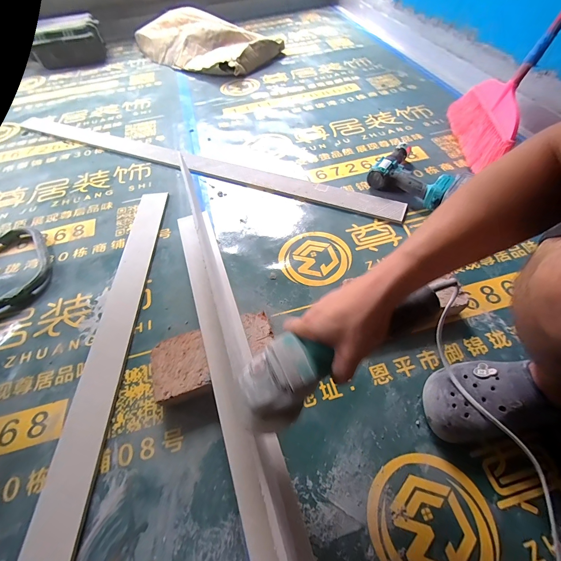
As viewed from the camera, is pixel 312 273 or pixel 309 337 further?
pixel 312 273

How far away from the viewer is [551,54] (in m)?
0.750

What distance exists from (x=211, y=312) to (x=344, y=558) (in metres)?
0.410

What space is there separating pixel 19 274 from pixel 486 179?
3.126ft

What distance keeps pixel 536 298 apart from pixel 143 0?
2338 mm

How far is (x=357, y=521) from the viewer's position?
397 mm

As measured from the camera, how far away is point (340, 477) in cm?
42.5

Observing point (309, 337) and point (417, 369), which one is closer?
point (309, 337)

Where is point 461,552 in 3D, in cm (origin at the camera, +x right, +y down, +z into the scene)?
(23.9, 35.8, 37.1)

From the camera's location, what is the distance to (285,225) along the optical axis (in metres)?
0.742

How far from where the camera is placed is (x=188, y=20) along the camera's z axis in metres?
1.311

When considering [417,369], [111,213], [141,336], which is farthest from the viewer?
[111,213]

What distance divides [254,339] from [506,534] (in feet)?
1.452

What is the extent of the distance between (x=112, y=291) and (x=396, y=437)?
25.24 inches

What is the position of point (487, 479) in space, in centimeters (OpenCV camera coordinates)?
(30.4, 29.2, 41.5)

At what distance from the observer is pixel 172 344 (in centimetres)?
51.8

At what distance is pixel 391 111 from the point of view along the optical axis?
0.998 m

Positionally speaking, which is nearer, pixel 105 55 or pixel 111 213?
pixel 111 213

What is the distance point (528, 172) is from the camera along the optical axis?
25.8 centimetres

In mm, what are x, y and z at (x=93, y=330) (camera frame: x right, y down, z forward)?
(-396, 105, 597)

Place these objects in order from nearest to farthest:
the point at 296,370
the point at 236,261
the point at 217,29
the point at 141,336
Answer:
the point at 296,370 → the point at 141,336 → the point at 236,261 → the point at 217,29

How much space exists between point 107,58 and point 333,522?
2101 mm

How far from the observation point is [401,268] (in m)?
0.276
